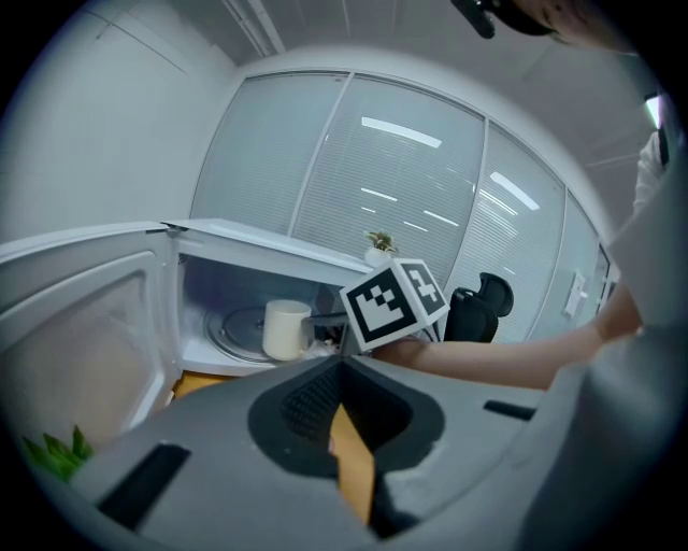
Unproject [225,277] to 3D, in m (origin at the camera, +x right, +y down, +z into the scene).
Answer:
(-0.332, 0.006, 0.399)

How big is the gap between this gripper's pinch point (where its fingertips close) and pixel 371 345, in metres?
0.033

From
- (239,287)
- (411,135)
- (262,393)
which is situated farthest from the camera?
(411,135)

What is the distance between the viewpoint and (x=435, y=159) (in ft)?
2.781

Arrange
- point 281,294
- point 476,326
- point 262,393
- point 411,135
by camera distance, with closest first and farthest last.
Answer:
1. point 262,393
2. point 281,294
3. point 476,326
4. point 411,135

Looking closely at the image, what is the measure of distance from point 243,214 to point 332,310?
113.6cm

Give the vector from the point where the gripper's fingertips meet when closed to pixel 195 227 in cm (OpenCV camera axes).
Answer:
(-19.0, -11.2, 4.4)

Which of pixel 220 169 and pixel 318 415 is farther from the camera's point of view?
pixel 220 169

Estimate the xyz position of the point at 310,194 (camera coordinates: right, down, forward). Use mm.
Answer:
(-213, -528, 985)

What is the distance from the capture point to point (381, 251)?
342mm

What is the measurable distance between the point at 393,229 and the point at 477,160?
83.5 cm

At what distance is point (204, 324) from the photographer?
27.1cm

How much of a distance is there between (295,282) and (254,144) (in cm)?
126.3

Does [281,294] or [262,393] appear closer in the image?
[262,393]

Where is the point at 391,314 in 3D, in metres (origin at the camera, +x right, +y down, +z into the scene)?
(0.041, 0.034, 0.131)

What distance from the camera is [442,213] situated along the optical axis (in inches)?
35.38

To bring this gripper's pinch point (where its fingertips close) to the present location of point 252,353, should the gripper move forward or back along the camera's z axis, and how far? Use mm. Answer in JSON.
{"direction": "forward", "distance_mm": 153}

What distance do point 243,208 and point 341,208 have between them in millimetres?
742

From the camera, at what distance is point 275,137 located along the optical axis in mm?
942

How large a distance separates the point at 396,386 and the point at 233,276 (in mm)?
485

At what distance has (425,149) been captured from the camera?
33.28 inches

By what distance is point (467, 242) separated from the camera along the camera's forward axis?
0.897 m

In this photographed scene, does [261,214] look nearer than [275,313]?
No

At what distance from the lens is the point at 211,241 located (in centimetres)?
16.4

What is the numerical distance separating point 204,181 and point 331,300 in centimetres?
164.2

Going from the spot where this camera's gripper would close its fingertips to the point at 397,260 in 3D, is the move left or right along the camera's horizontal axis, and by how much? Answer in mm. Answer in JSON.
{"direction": "right", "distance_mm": 40}

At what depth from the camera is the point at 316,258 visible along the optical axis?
0.230 metres
